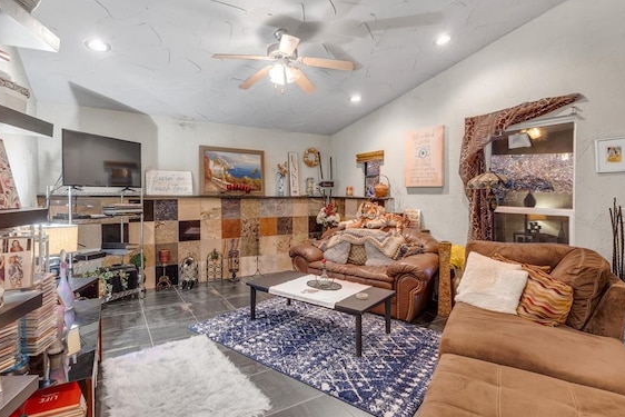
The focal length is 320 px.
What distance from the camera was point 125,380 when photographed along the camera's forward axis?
7.40 ft

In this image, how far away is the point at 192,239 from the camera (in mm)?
4800

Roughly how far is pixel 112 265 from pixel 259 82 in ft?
9.93

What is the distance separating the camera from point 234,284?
4810 millimetres

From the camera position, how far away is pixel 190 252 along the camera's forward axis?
4.78 metres

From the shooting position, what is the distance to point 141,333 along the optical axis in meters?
3.06

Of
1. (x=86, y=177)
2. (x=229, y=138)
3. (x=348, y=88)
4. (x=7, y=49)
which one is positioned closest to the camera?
(x=7, y=49)

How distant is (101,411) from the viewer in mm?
1949

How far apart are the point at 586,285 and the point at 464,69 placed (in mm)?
2846

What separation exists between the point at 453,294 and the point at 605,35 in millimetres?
2748

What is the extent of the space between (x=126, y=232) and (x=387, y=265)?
3.46 meters

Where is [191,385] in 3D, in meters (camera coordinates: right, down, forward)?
(-0.83, 1.21, 2.23)

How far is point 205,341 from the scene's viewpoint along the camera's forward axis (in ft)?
9.42

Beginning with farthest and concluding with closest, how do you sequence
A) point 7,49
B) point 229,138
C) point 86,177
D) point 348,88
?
point 229,138
point 348,88
point 86,177
point 7,49

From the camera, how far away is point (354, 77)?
160 inches

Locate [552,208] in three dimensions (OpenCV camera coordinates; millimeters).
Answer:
(2467, -3, 3365)

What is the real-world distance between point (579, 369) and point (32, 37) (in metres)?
2.77

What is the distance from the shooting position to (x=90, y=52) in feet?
9.96

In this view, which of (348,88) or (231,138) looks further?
(231,138)

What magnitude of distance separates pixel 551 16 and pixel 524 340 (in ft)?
10.4

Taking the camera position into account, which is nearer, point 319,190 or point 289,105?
point 289,105

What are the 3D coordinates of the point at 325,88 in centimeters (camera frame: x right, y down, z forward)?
(17, -164, 436)

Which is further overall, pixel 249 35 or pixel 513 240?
pixel 513 240
